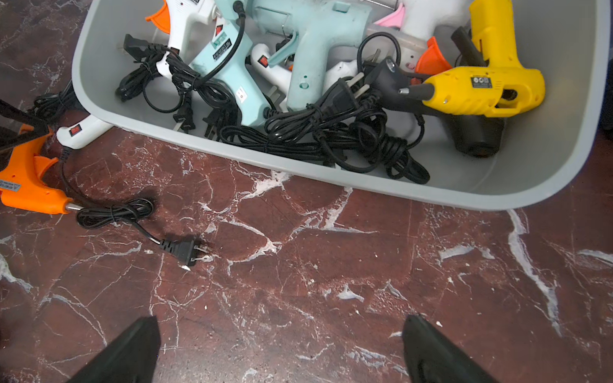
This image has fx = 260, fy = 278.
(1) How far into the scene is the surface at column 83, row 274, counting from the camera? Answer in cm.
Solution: 28 cm.
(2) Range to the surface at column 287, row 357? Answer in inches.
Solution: 10 in.
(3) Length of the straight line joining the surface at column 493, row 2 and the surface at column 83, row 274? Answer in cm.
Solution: 51 cm.
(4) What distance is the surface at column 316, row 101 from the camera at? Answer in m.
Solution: 0.24 m.
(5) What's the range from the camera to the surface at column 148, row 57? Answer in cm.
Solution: 30 cm.
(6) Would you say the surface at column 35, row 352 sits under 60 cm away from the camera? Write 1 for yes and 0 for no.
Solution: 1
